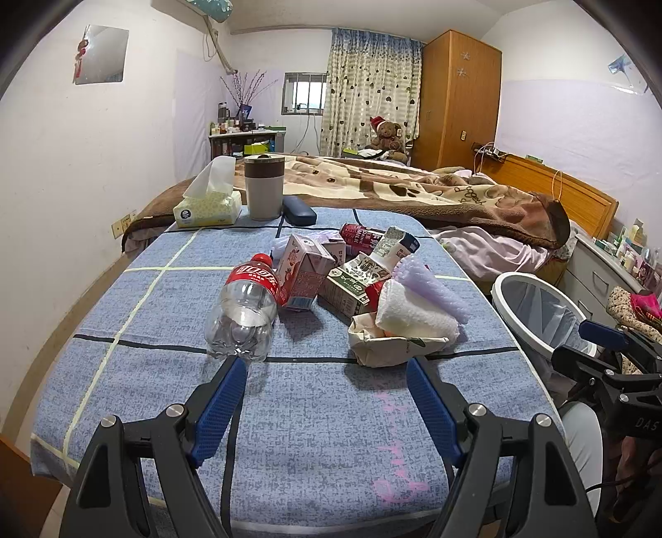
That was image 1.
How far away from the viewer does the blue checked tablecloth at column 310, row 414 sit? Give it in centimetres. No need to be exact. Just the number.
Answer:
19
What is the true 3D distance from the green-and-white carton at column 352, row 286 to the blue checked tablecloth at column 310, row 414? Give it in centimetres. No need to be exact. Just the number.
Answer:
15
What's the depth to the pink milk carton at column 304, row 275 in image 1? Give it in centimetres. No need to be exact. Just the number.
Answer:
26
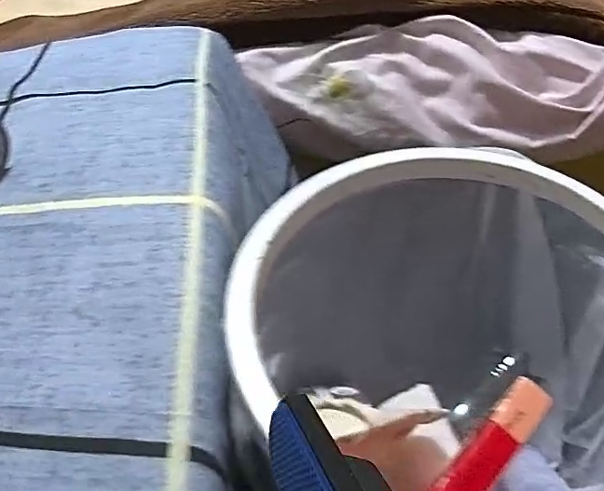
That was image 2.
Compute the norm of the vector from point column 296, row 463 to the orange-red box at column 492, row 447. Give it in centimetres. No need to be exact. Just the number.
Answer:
11
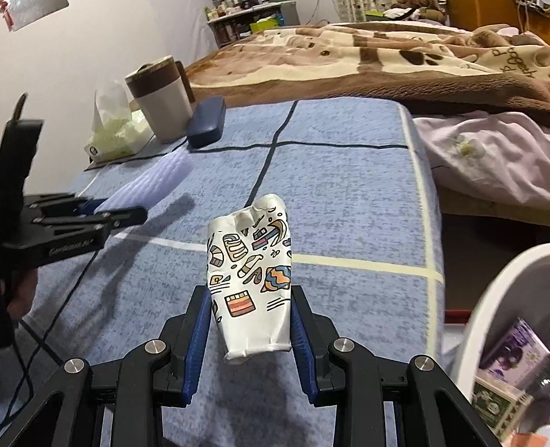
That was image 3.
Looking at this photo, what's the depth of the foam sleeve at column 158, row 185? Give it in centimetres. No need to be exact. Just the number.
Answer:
23
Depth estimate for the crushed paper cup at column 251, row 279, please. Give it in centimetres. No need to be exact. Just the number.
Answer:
12
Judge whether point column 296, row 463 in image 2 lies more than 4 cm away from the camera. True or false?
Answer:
true
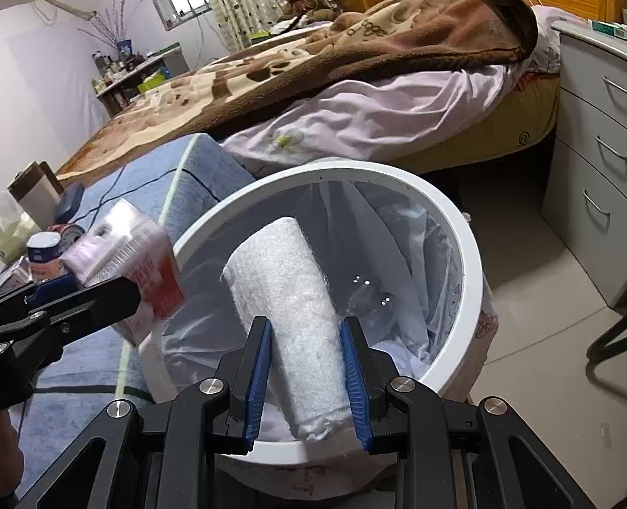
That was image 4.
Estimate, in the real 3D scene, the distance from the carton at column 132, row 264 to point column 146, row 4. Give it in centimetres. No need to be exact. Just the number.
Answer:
302
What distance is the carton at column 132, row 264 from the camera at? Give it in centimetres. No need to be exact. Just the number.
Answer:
13
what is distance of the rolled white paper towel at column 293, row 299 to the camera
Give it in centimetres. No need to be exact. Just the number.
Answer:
12
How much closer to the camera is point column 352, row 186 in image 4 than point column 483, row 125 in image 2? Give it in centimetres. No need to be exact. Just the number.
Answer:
36
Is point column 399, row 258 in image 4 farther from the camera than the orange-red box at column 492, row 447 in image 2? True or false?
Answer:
true
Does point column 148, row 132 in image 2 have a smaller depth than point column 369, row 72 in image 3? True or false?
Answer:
true
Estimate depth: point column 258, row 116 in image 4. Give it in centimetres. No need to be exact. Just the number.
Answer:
58
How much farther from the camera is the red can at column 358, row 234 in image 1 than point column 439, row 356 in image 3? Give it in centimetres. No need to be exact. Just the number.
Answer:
25
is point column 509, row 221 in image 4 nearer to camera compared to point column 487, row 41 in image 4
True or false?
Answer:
false
